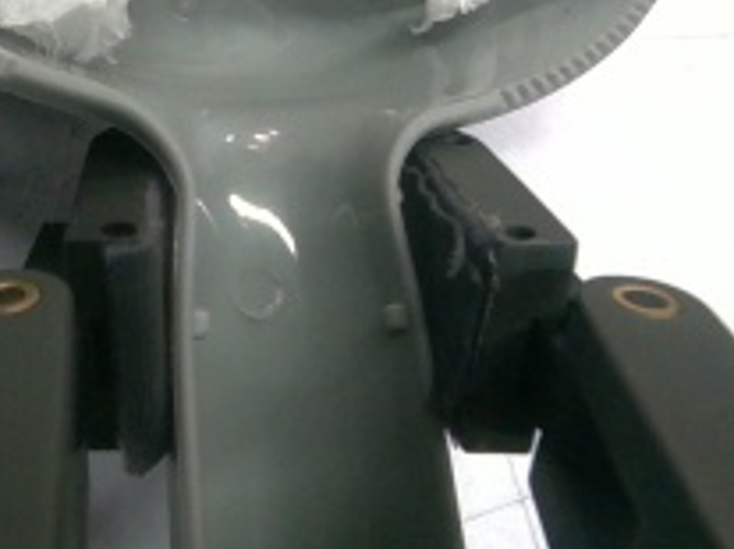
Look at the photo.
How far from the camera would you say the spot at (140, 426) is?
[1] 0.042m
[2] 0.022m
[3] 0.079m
3
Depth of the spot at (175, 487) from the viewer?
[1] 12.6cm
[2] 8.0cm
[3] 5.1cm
2
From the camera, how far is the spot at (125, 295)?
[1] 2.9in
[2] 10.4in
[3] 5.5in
1
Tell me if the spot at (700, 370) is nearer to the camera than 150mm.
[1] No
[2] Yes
2
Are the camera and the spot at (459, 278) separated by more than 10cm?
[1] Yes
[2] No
2
